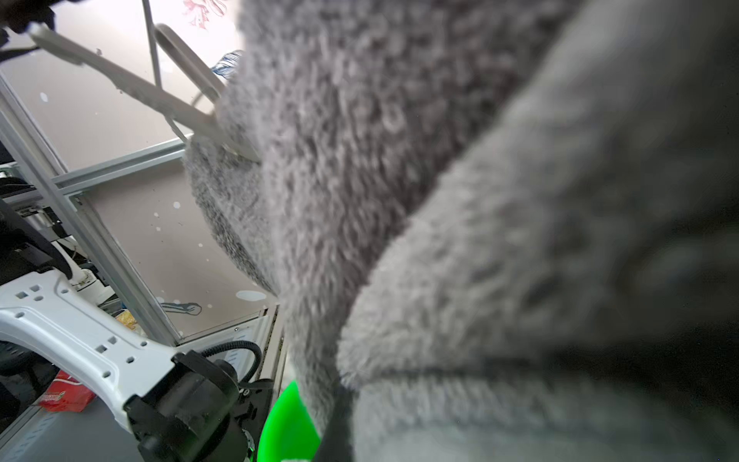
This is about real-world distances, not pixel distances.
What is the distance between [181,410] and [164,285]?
42.4cm

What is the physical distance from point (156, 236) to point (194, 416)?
0.421m

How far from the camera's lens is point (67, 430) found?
1.495 feet

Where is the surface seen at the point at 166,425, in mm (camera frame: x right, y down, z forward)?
(-184, 168, 236)

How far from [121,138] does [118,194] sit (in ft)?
0.343

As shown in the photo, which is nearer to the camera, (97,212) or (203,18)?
(203,18)

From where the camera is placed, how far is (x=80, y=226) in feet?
1.567

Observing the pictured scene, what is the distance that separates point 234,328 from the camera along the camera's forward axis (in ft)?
1.926

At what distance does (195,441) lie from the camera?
9.78 inches

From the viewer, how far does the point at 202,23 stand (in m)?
0.436

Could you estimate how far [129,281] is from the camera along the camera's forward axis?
538 millimetres

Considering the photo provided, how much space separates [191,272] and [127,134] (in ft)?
0.899

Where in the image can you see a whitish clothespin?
(177,104)

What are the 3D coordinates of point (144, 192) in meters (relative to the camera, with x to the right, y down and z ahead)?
(-0.436, -0.065, 0.506)

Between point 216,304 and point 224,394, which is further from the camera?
point 216,304

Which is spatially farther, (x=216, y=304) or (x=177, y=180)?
(x=216, y=304)

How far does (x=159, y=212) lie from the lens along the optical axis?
0.521 meters

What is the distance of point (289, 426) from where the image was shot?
0.258 metres
